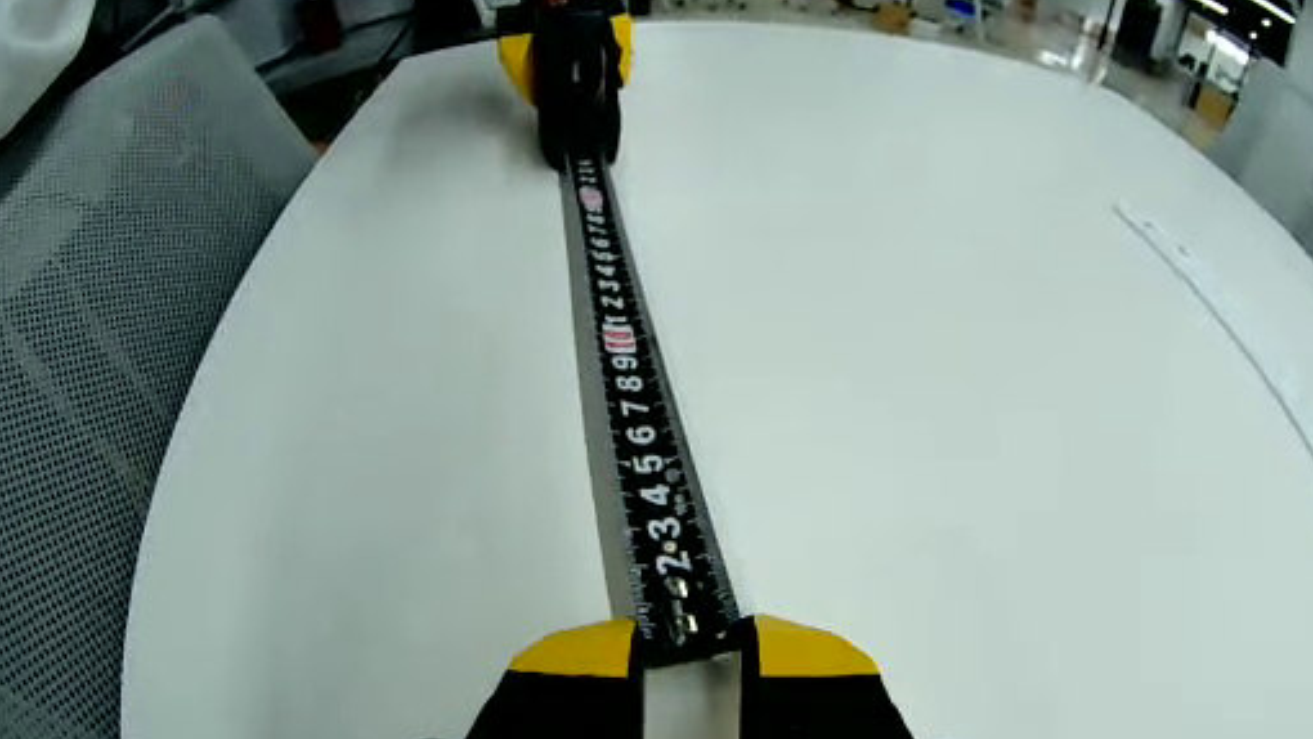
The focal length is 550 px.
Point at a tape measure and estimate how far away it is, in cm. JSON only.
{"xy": [683, 606], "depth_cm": 11.5}
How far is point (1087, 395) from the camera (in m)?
0.181
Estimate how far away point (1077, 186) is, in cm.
31.5
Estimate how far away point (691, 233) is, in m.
0.246
